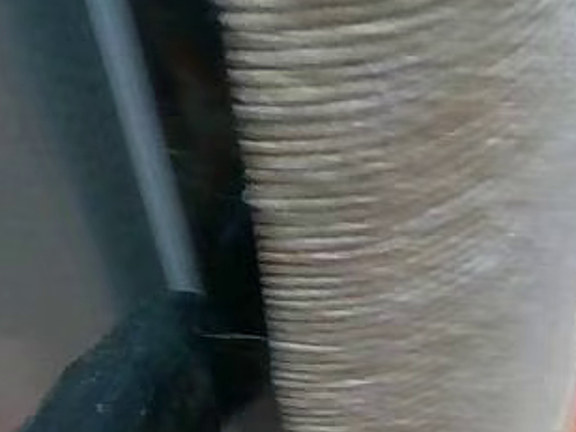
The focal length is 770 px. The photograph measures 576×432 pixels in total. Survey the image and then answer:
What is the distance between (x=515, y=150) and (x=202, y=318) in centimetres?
3.8

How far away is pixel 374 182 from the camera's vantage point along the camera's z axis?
0.222 feet

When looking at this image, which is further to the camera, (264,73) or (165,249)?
(165,249)

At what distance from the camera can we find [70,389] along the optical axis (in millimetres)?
74

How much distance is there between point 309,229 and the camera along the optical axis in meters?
0.071

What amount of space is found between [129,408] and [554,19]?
0.052 meters

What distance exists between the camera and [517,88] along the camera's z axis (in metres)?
0.068

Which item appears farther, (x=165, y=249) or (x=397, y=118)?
(x=165, y=249)

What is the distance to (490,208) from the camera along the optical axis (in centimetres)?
7.3

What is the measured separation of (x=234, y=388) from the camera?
9.2 cm

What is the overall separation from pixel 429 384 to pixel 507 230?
0.019 metres

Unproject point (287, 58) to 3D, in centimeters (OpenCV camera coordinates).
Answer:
(0.0, -1.3, 6.4)

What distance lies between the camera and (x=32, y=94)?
3.37 inches

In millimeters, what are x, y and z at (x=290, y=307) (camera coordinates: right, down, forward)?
(0, 9, 77)

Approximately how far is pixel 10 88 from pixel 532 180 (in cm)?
5.5

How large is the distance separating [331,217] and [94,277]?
0.044m

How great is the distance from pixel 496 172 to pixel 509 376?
32mm

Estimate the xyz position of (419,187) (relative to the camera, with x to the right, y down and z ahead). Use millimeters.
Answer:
(12, -2, 69)

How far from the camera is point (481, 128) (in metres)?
0.068

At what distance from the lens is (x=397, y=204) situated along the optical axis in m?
0.069
